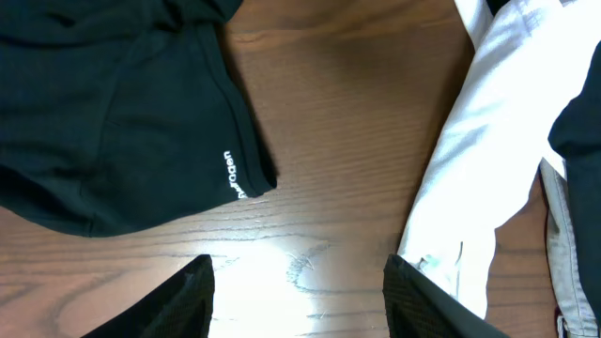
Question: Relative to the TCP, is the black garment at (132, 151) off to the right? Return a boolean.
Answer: False

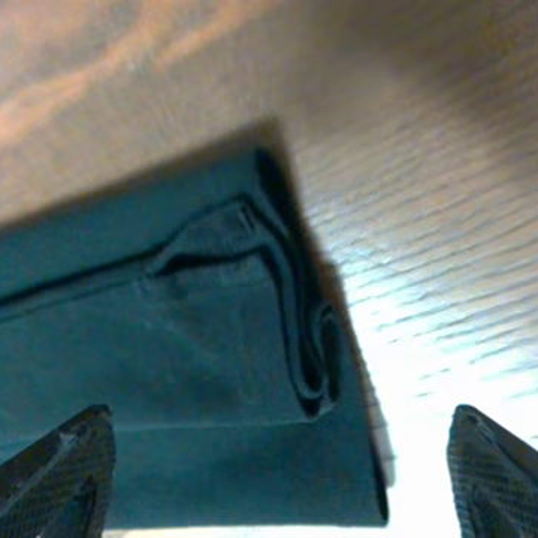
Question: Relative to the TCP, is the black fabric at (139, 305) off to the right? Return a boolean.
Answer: False

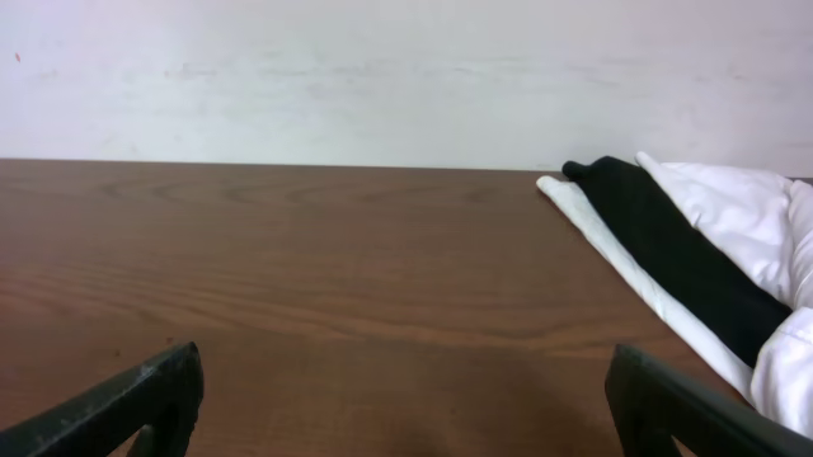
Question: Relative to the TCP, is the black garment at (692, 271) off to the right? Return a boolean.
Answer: True

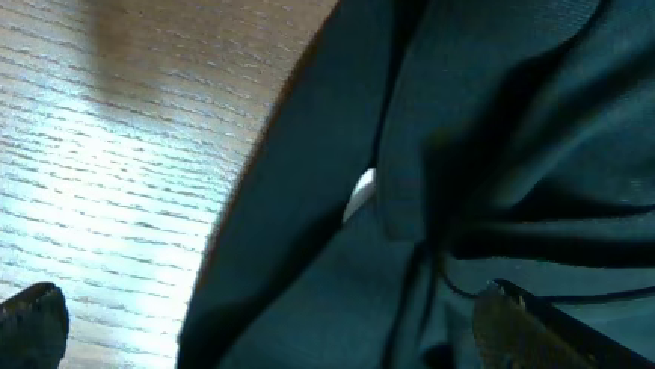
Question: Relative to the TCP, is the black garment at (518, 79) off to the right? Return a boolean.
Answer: True

